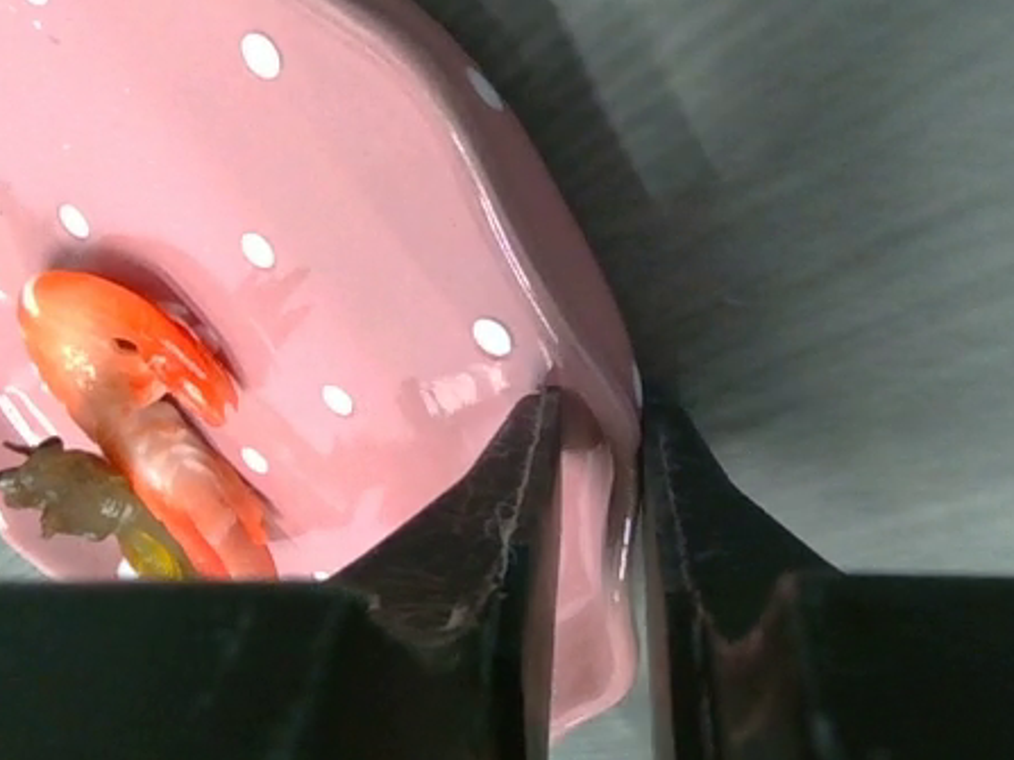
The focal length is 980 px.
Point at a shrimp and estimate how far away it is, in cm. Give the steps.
Location: (121, 359)
Edges: (50, 272), (266, 538)
Apparent span = √((266 - 50)² + (538 - 272)²) = 343 px
Physical span ≈ 6.5 cm
Distance = focal length · physical span / apparent span = 980 · 6.5 / 343 = 18.6 cm
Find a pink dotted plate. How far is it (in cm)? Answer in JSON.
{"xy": [69, 64], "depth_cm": 15.5}
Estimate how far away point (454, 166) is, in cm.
12.0
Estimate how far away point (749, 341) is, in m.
0.139
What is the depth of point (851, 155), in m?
0.118
